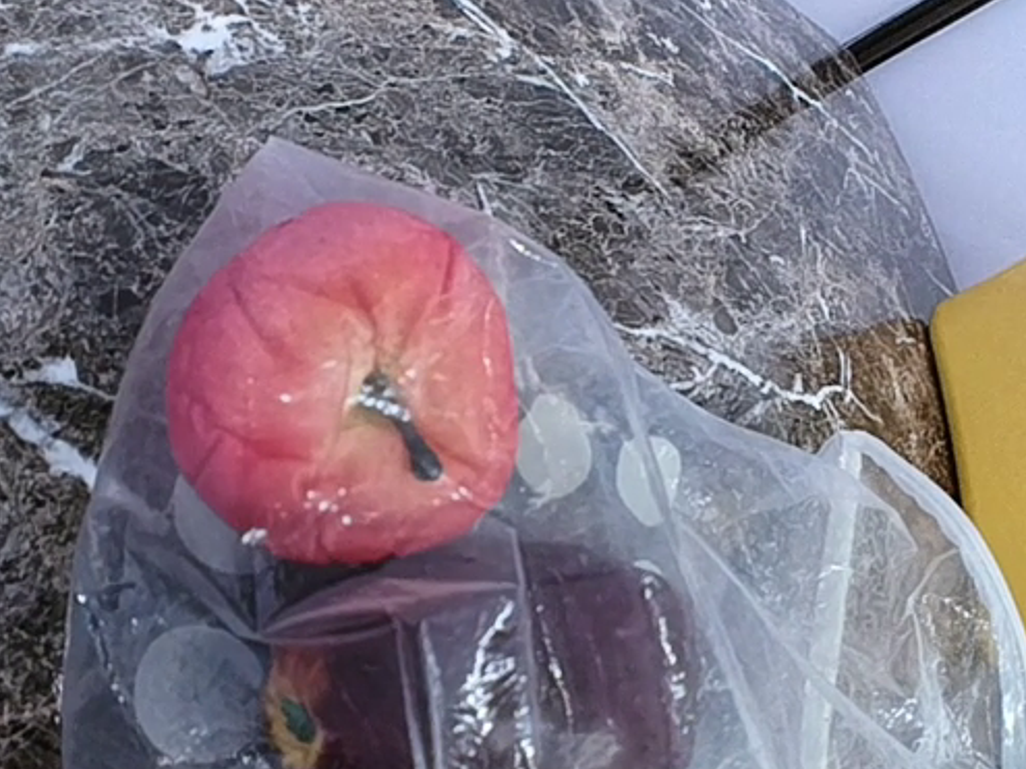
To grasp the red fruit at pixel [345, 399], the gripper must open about 5.7 cm.
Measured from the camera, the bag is 24.8 cm away.
